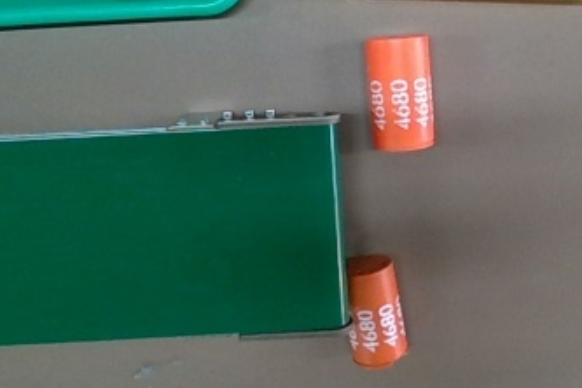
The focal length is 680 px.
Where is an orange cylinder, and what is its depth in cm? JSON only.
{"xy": [399, 70], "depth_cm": 47.2}
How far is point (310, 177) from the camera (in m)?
0.463
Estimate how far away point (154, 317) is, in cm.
48.2
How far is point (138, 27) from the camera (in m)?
0.501
